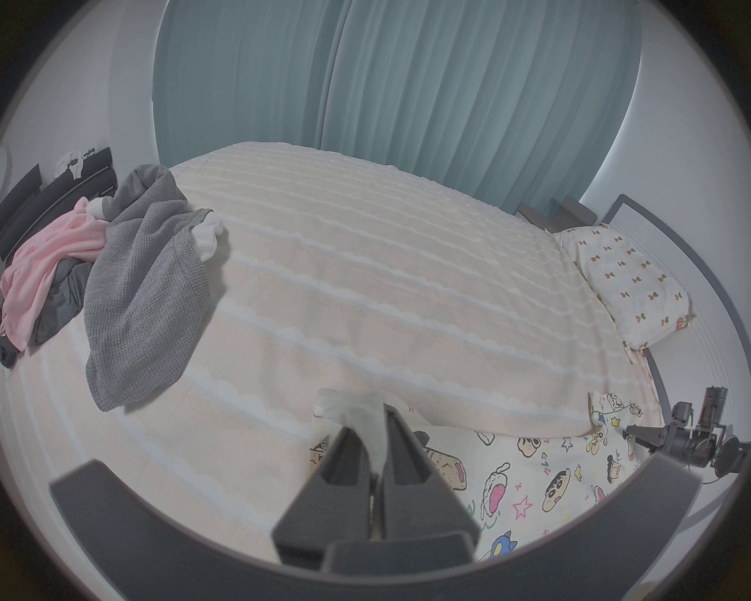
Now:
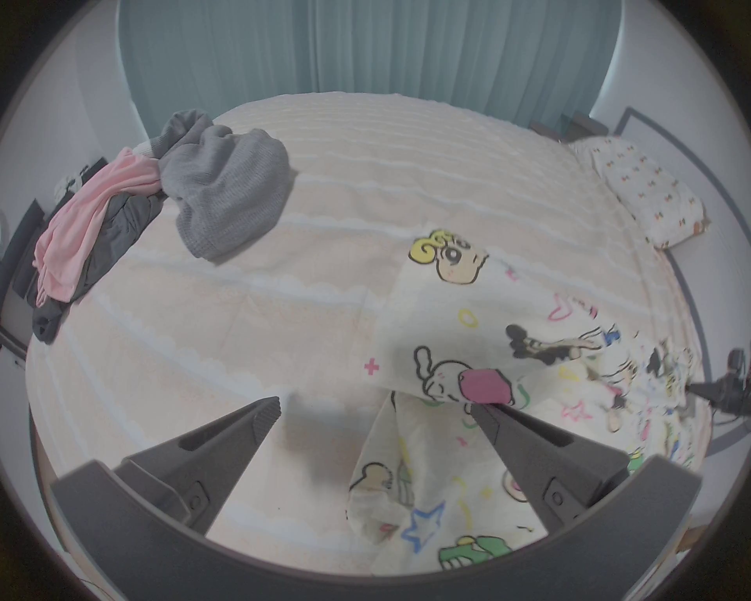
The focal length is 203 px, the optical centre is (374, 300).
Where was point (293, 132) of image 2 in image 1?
[255, 209]
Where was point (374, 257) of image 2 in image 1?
[262, 463]
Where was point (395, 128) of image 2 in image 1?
[365, 223]
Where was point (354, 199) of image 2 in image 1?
[265, 360]
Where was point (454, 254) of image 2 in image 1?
moved
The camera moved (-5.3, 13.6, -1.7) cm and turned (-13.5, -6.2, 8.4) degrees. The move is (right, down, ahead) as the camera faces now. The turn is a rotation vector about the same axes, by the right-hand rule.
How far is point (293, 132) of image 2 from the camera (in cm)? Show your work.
In image 1: (255, 209)
Lens distortion: too large to triangulate
Depth ≈ 33.4 cm
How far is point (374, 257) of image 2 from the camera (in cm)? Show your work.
In image 1: (262, 463)
Lens distortion: too large to triangulate
Depth ≈ 16.5 cm
